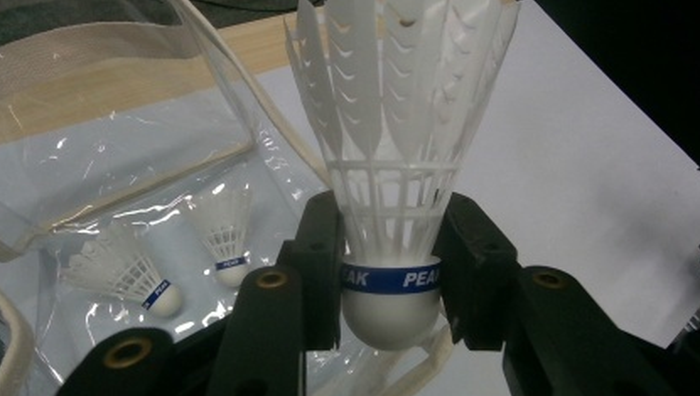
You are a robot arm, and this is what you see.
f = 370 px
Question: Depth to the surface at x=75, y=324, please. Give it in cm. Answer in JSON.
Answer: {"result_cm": 28.8}

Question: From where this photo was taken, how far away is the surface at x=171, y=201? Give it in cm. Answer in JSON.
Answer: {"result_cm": 34.1}

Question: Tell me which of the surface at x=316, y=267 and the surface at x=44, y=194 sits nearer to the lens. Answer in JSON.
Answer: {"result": "surface at x=316, y=267"}

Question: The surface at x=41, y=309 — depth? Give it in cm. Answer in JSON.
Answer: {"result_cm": 28.7}

